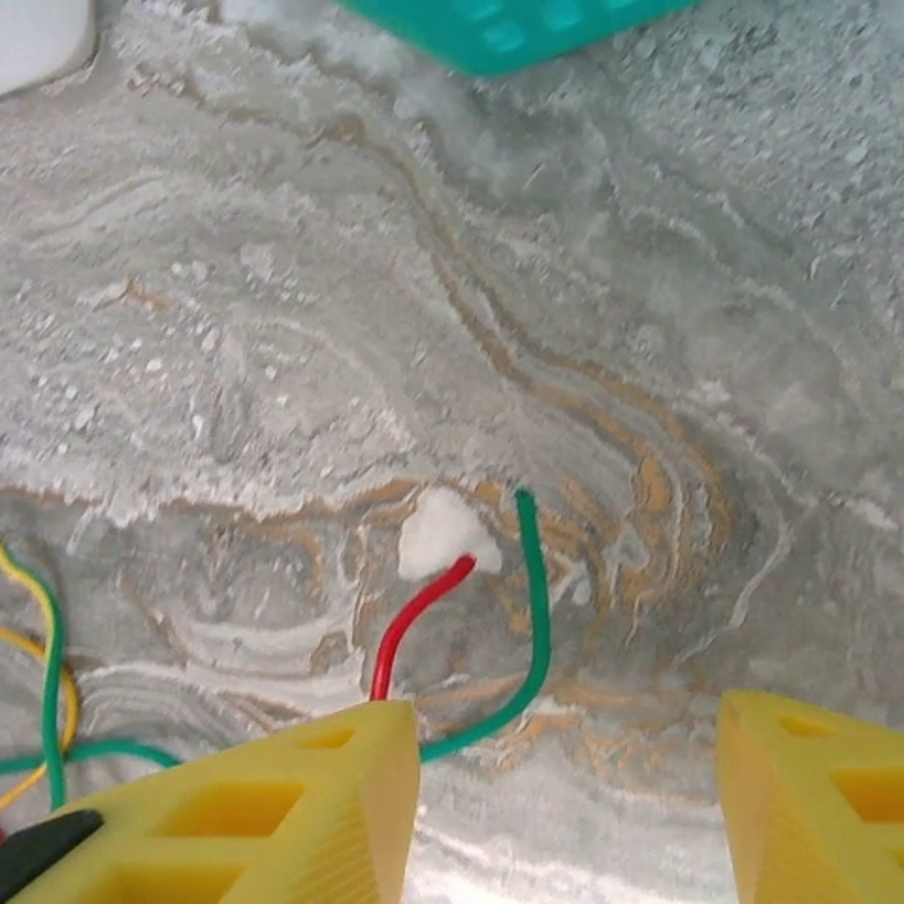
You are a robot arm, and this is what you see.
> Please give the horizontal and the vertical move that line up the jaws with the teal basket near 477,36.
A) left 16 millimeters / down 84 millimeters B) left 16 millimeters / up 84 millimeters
B
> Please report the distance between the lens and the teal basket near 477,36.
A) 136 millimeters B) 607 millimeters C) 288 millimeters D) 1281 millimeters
A
